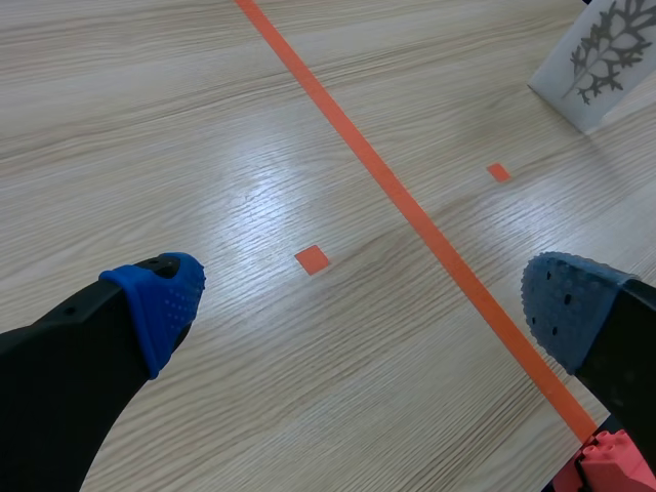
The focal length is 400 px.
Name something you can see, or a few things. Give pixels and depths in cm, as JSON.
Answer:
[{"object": "red studded block", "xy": [612, 461], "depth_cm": 23.7}]

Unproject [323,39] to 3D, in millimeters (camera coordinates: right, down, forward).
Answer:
(-9, -229, 427)

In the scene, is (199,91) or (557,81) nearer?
(199,91)

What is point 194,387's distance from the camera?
0.244 meters

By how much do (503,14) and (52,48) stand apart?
52.1cm

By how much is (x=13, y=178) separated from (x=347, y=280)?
25.0cm

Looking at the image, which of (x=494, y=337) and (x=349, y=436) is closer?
(x=349, y=436)

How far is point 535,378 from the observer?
29.1 centimetres

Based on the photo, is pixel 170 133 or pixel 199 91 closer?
pixel 170 133

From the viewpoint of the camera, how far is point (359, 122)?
0.379 meters

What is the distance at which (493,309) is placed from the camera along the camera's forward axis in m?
0.312

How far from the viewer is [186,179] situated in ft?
1.024

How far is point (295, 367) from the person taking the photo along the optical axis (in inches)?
10.30

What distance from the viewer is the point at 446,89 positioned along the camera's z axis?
0.428 meters

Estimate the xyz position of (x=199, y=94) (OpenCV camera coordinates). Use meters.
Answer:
(-0.118, -0.141, 0.356)

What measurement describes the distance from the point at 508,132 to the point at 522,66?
12.5cm

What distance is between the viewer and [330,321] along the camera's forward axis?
28.1cm

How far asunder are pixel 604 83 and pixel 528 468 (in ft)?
1.247
